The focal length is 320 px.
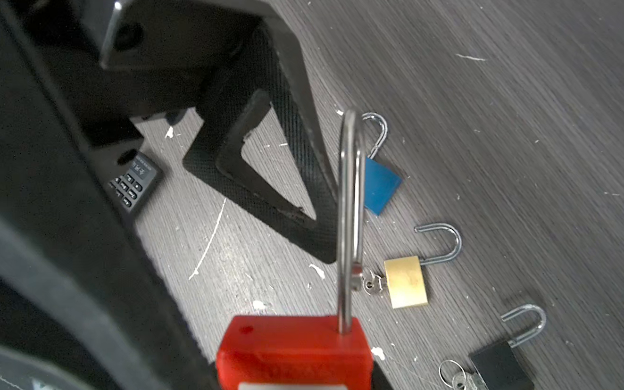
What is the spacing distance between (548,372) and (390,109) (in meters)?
0.217

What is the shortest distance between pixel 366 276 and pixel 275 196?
0.155 meters

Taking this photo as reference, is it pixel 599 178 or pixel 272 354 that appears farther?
pixel 599 178

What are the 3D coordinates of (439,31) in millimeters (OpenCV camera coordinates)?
(111, -135, 288)

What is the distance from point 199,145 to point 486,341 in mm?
240

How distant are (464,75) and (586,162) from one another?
10.9 centimetres

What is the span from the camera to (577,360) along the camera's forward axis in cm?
23.0

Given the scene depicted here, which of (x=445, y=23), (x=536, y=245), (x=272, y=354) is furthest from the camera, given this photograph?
(x=445, y=23)

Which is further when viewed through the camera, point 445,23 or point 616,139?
point 445,23

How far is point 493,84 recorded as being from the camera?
0.892ft

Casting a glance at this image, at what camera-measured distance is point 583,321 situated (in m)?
0.233

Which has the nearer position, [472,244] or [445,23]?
[472,244]

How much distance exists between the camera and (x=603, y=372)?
0.741ft

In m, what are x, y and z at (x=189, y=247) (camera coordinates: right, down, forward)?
(-0.119, 0.048, 0.299)

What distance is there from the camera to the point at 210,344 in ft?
0.918

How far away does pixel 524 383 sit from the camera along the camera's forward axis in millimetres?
223

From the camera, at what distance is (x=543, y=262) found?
0.799ft

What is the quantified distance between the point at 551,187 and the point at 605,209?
36mm

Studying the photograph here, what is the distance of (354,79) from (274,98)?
0.201 m

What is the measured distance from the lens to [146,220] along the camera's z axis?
12.36 inches

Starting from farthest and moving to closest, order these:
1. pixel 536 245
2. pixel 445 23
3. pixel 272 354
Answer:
1. pixel 445 23
2. pixel 536 245
3. pixel 272 354

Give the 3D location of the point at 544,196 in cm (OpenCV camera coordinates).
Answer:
(17.5, 0.1, 25.1)

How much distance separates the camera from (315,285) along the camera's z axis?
271 mm
